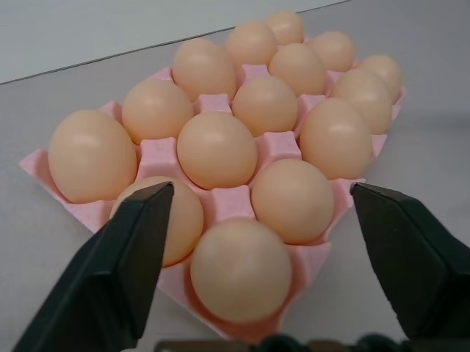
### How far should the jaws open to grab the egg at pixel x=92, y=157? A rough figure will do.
4 cm

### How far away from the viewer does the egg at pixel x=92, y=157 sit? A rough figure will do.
13 cm

